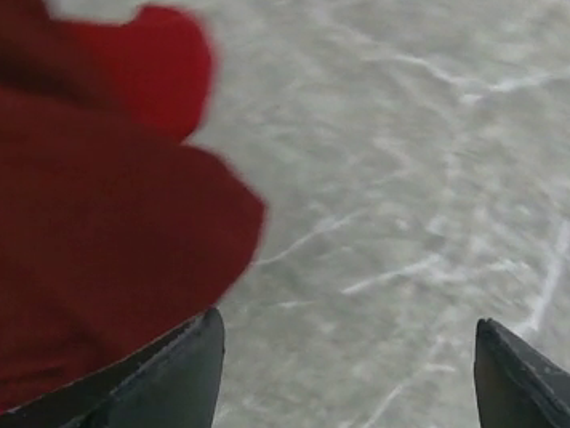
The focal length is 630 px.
Question: What's the fingertip-to-target distance if the target is the maroon cloth @ (42, 234) (cm)?
Answer: 14 cm.

